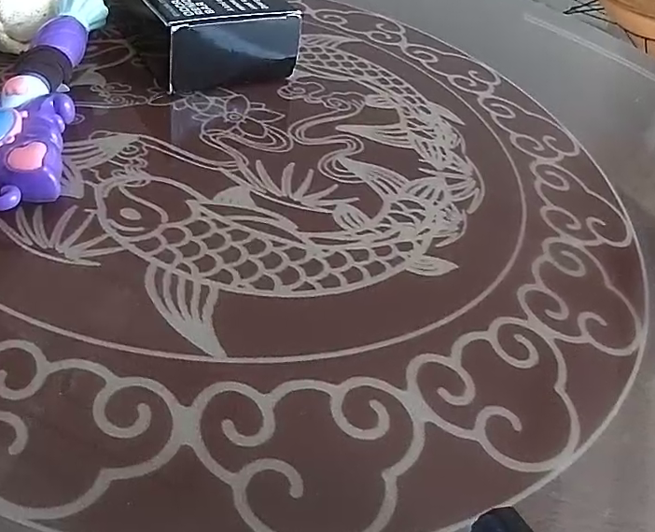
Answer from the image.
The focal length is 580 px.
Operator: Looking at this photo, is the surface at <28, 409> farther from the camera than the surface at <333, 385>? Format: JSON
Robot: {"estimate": false}
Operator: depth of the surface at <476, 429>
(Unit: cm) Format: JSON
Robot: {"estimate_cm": 13.9}
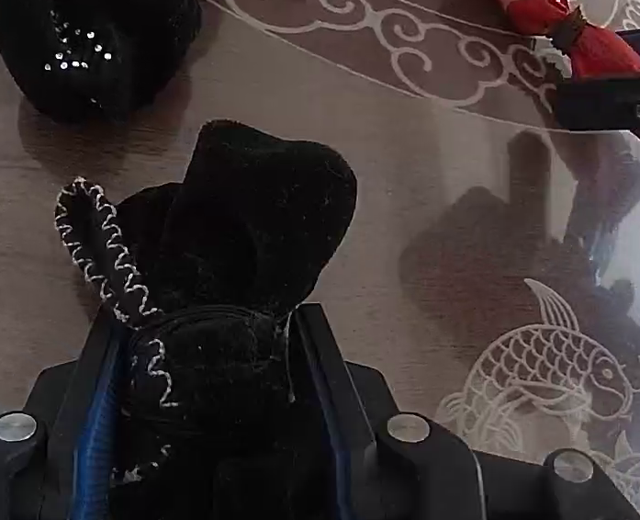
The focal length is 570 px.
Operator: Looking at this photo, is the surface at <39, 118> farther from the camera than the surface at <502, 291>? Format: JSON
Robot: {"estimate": false}
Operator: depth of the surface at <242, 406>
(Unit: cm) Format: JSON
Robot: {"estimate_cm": 9.5}
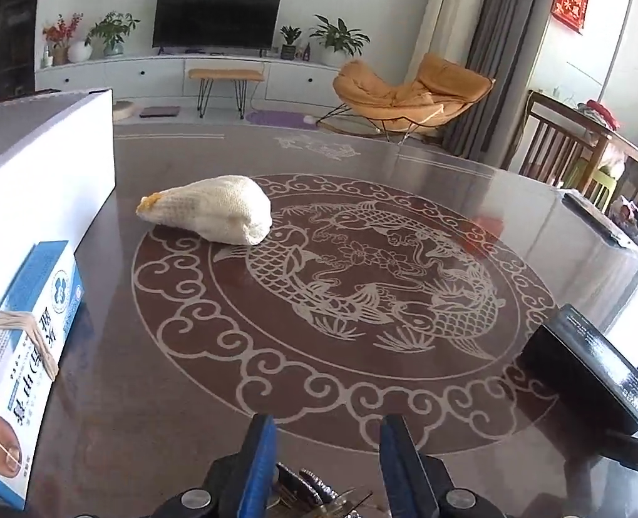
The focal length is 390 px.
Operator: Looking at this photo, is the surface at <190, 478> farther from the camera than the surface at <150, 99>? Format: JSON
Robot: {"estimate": false}
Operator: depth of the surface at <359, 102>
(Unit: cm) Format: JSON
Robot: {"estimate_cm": 191.9}
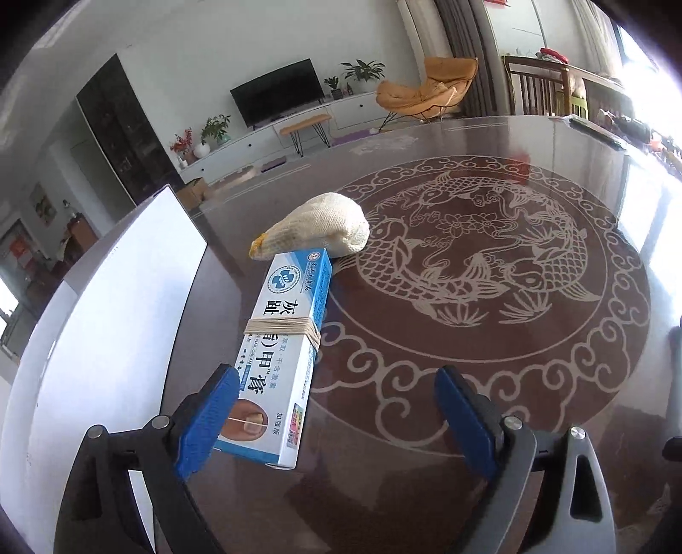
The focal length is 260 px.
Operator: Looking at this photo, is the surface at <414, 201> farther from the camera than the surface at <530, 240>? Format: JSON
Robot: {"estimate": true}
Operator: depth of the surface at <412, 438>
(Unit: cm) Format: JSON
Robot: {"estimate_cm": 12.2}
